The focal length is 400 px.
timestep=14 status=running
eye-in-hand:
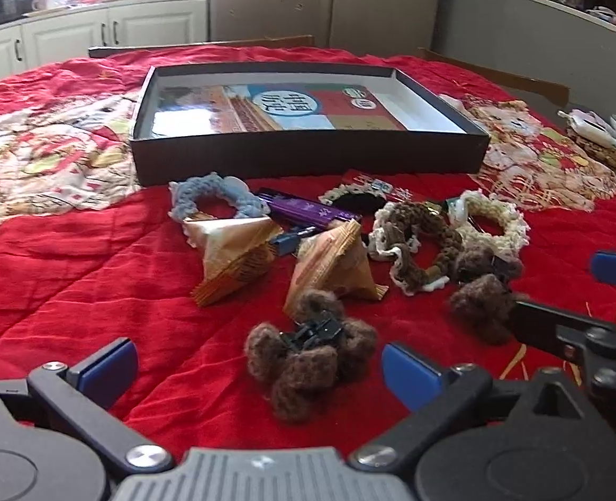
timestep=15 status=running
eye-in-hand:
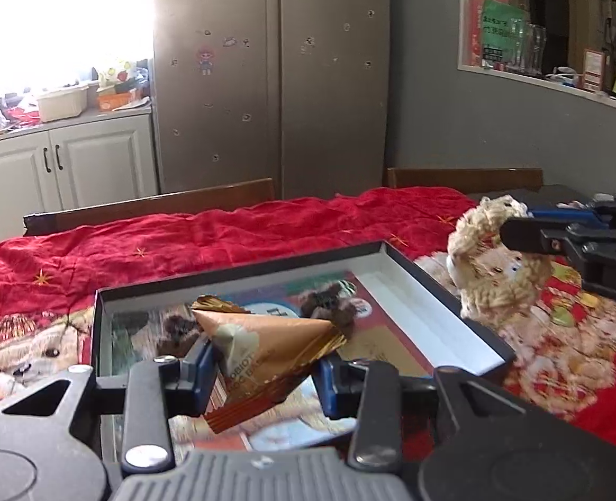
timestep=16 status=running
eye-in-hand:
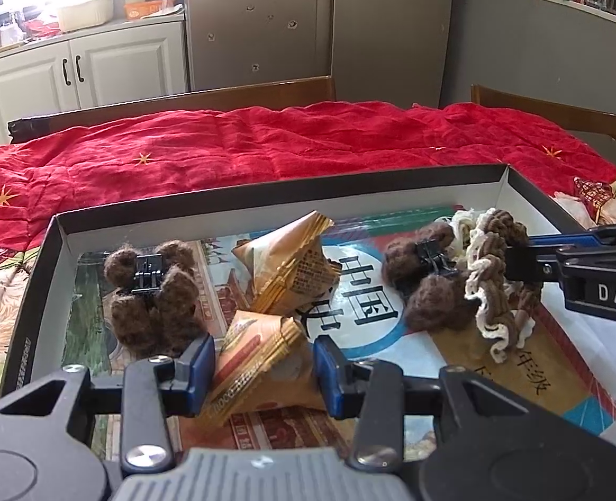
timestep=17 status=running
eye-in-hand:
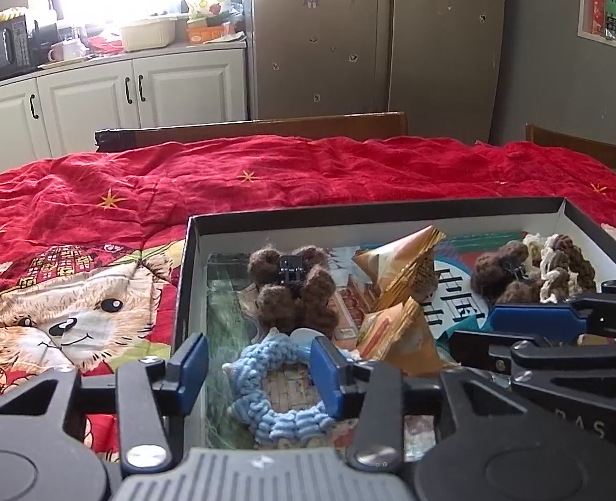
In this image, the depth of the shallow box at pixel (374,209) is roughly 10.6 inches.
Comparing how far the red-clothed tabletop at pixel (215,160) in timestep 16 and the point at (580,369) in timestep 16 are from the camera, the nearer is the point at (580,369) in timestep 16.
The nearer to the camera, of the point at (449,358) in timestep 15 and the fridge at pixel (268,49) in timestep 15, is the point at (449,358) in timestep 15.
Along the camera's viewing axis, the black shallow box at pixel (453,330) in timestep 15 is 13.8 inches out.
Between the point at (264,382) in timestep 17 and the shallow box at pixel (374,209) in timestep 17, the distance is 5.6 inches.
